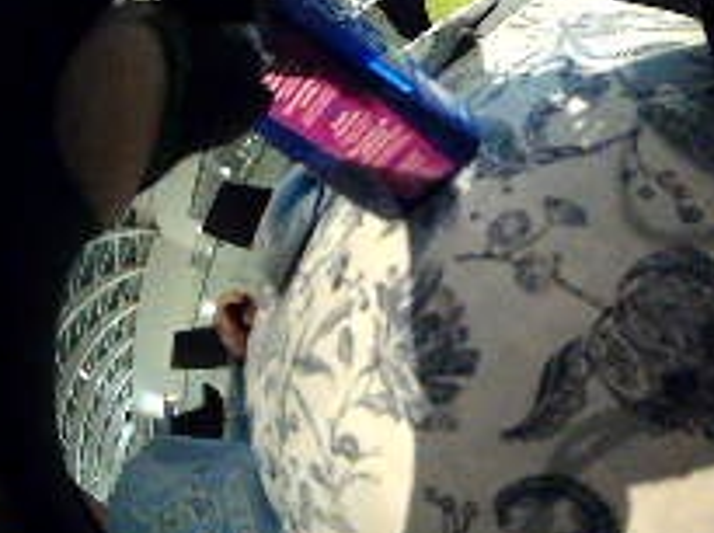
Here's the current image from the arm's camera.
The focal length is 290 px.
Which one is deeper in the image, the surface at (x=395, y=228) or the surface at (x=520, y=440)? the surface at (x=395, y=228)
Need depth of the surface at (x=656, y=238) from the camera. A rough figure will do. 0.05 metres
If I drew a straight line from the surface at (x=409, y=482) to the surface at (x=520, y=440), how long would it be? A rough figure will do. 0.06 metres
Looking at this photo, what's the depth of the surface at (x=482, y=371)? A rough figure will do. 0.10 metres
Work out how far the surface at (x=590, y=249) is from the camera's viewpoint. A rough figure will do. 0.08 metres
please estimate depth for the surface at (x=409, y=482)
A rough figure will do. 0.10 metres
